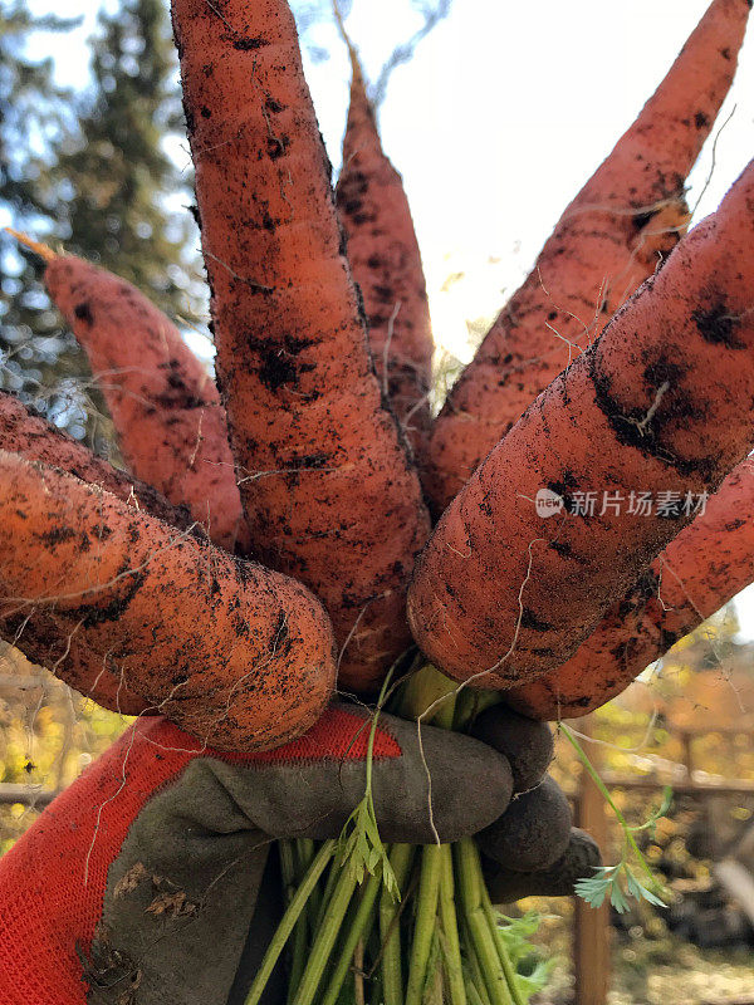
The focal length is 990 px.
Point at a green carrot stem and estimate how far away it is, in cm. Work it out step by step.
Location: (610, 802)
Endpoints: (563, 722), (657, 887)
Apparent size = √((657 − 563)² + (887 − 722)²) = 190 px
Real size ≈ 5.5 cm
Distance = focal length × real size ÷ apparent size = 990 × 5.5 ÷ 190 = 28.7 cm
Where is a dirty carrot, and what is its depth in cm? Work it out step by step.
Location: (385, 264)
Endpoints: (347, 42), (419, 460)
Apparent size = √((419 − 347)² + (460 − 42)²) = 424 px
Real size ≈ 15.8 cm
Distance = focal length × real size ÷ apparent size = 990 × 15.8 ÷ 424 = 36.9 cm
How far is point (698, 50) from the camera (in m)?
0.321
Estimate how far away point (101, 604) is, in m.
0.230
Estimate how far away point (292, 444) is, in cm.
27.9
